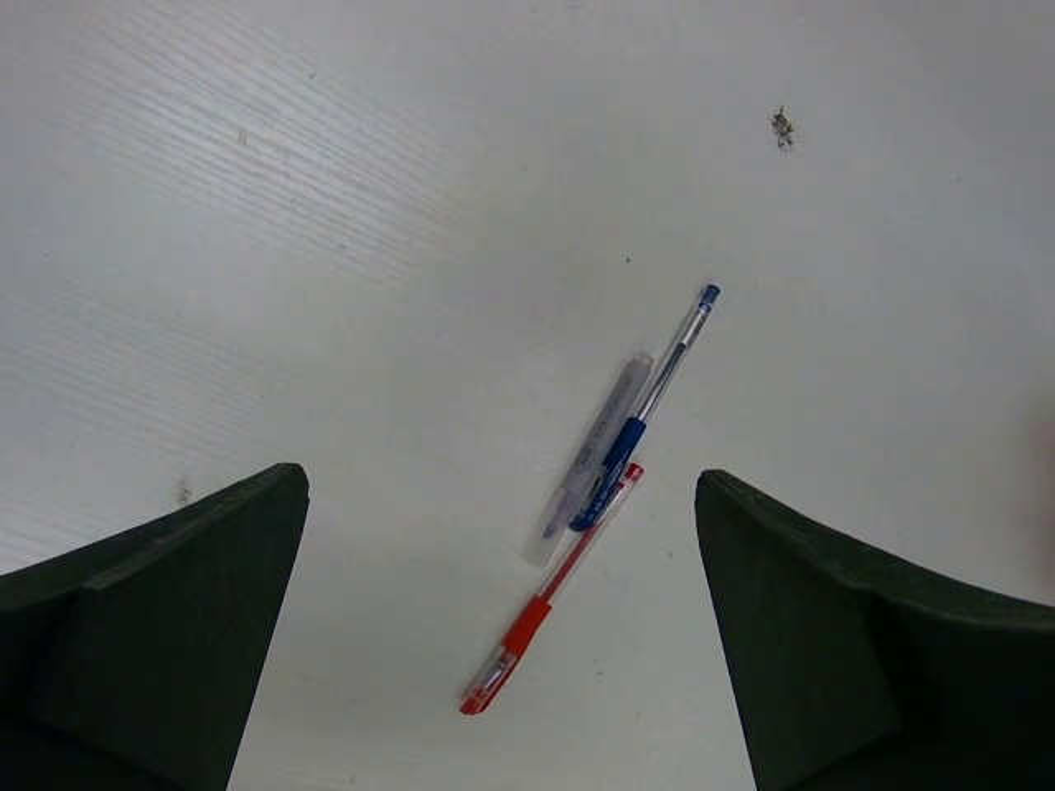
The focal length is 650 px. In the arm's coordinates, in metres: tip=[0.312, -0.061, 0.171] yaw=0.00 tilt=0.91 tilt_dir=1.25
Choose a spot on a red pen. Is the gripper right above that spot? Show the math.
Red pen: at (500, 666)
Where the gripper would land: (384, 431)
Error right in the picture ≈ 0.055 m
Error up in the picture ≈ -0.117 m
Picture right, in the arm's axes = (cos(yaw), sin(yaw)) = (cos(0.00), sin(0.00)) = (1.000, 0.000)
Picture up, in the arm's axes = (-sin(yaw), cos(yaw)) = (0.000, 1.000)
Move = error right * picture right + error up * picture up = 0.055 * (1.000, 0.000) + (-0.117) * (0.000, 1.000) = (0.055, -0.117) m
Goal = tip + move = (0.312, -0.061) + (0.055, -0.117) = (0.367, -0.178) m
Distance to move = sqrt(0.055^2 + (-0.117)^2) = 0.129 m
Lined up (within 0.02 m)? 0.129 >= 0.02, so no
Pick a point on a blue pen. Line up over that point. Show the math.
Blue pen: at (635, 424)
Where the gripper would land: (384, 431)
Error right in the picture ≈ 0.125 m
Error up in the picture ≈ 0.001 m
Picture right, in the arm's axes = (cos(yaw), sin(yaw)) = (cos(0.00), sin(0.00)) = (1.000, 0.000)
Picture up, in the arm's axes = (-sin(yaw), cos(yaw)) = (0.000, 1.000)
Move = error right * picture right + error up * picture up = 0.125 * (1.000, 0.000) + 0.001 * (0.000, 1.000) = (0.125, 0.001) m
Goal = tip + move = (0.312, -0.061) + (0.125, 0.001) = (0.437, -0.060) m
Distance to move = sqrt(0.125^2 + 0.001^2) = 0.125 m
Lined up to begin with (within 0.02 m)? 0.125 >= 0.02, so no
